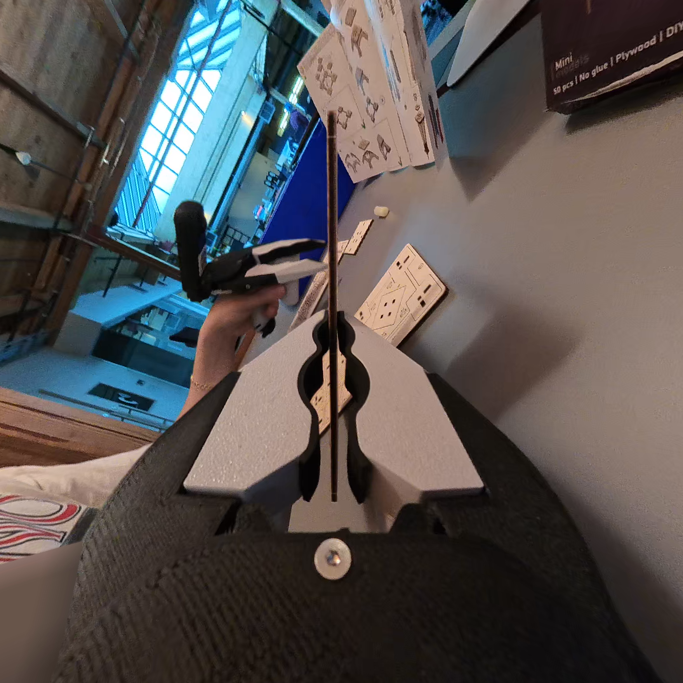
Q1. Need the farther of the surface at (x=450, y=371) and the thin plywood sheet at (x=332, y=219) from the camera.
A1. It's the surface at (x=450, y=371).

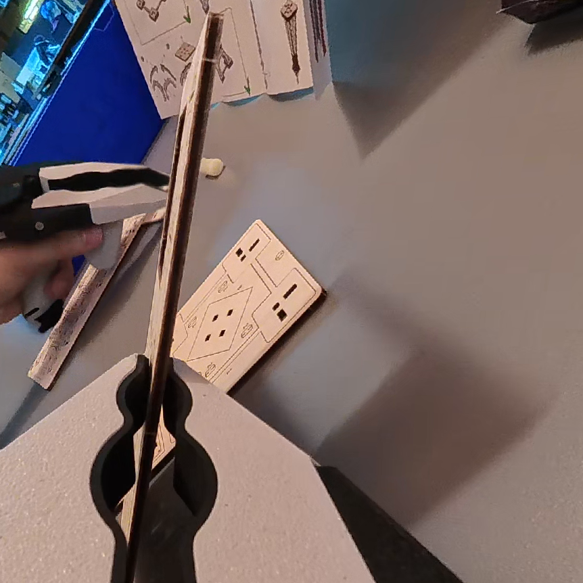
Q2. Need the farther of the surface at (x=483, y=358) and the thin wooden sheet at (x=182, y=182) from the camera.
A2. It's the surface at (x=483, y=358).

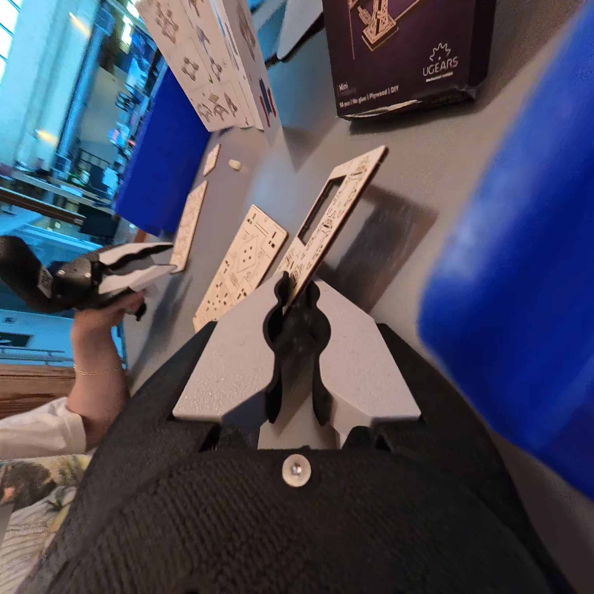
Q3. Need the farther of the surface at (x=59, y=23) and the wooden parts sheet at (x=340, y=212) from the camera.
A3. It's the surface at (x=59, y=23).

